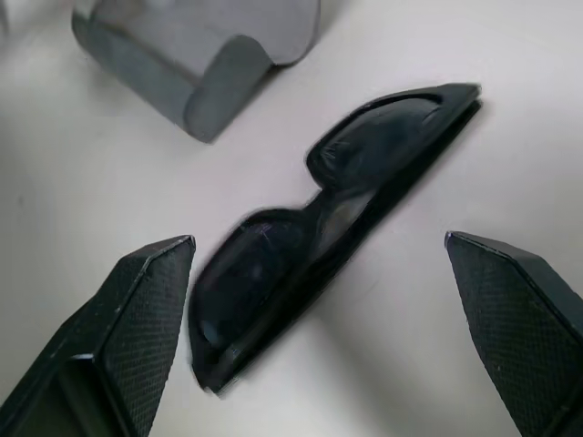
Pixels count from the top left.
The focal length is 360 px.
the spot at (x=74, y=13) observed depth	25 cm.
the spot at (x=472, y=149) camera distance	14 cm.
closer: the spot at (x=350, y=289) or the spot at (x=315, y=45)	The spot at (x=350, y=289).
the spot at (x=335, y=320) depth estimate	13 cm.
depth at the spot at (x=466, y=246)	9 cm.
